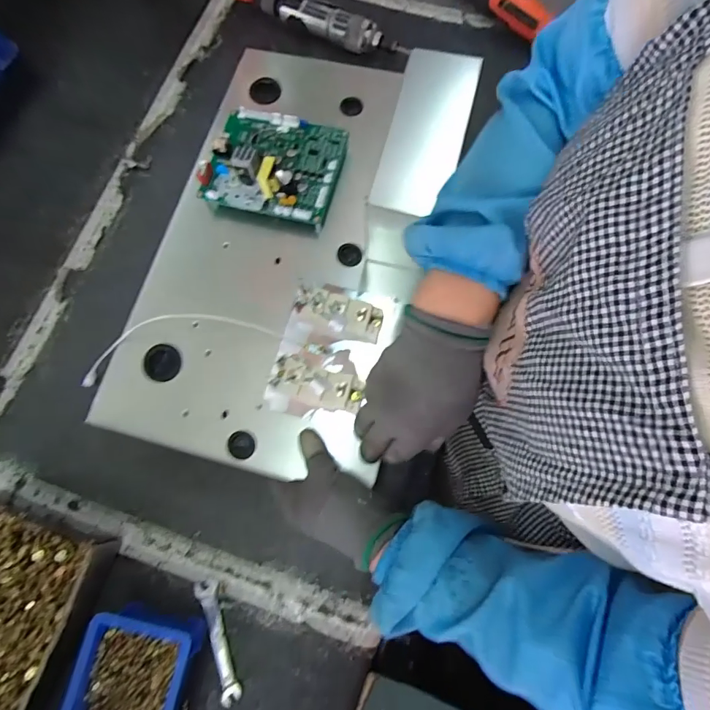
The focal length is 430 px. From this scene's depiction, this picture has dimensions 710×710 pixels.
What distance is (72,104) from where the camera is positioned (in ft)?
2.104

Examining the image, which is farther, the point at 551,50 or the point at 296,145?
the point at 296,145

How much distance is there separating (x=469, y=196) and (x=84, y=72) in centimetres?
71.0

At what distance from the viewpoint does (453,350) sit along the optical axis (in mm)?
315

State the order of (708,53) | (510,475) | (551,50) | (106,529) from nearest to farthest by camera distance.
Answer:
(708,53)
(510,475)
(551,50)
(106,529)

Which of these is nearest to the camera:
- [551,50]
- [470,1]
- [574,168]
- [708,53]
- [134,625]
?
[708,53]

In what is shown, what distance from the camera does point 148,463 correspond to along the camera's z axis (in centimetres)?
48.7

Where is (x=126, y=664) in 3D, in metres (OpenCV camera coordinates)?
(-0.224, 0.303, 0.419)

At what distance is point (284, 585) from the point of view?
18.06 inches

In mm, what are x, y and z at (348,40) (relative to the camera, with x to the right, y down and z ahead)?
(-9, -466, 634)

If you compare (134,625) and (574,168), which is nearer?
(574,168)

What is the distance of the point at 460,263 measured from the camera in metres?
0.312

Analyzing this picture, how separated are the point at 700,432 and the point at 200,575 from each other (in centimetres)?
47.8

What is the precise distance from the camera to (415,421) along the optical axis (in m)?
0.337

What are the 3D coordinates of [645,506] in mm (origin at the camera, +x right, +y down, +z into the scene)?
(114, 60, 168)

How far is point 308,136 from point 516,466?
1.461 ft

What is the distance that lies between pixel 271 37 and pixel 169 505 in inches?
26.74

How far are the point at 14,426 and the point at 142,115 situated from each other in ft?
1.556

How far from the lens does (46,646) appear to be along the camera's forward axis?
0.423 meters

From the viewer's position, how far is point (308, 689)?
0.436 meters

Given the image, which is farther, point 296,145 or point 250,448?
point 296,145

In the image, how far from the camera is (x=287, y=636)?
448 mm

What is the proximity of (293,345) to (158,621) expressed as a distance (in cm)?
30.5
